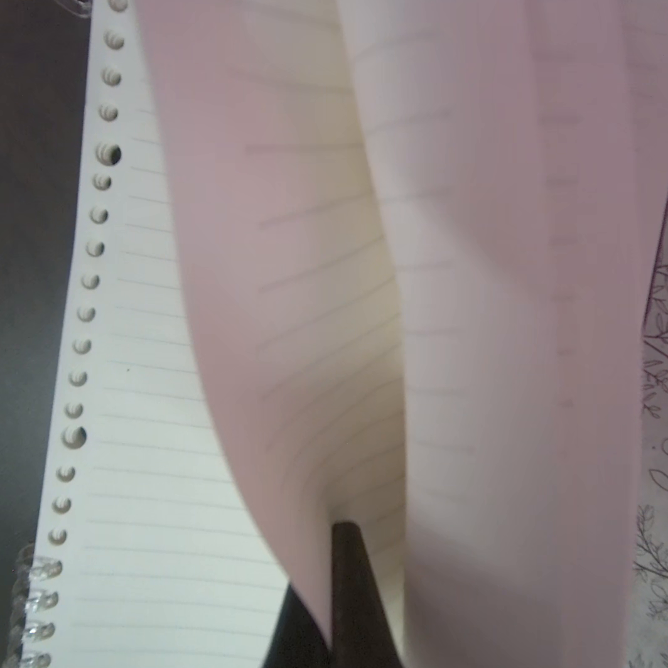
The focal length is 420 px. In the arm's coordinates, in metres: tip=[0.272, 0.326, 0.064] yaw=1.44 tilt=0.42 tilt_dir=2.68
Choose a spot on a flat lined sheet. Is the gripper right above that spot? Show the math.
Flat lined sheet: pixel (149, 496)
Where the gripper would land: (313, 464)
Gap right in the image ~ -0.053 m
Gap up in the image ~ -0.008 m
Image right, in the arm's axes = (cos(yaw), sin(yaw)) = (cos(1.44), sin(1.44)) = (0.130, 0.991)
Image up, in the arm's axes = (-sin(yaw), cos(yaw)) = (-0.991, 0.130)
Move = gap right * image right + gap up * image up = -0.053 * (0.130, 0.991) + (-0.008) * (-0.991, 0.130) = (0.001, -0.054) m
Goal = tip + move = (0.272, 0.326) + (0.001, -0.054) = (0.273, 0.272) m
Distance to move = sqrt(0.001**2 + (-0.054)**2) = 0.054 m
Lined up (within 0.02 m)? 0.054 >= 0.02, so no
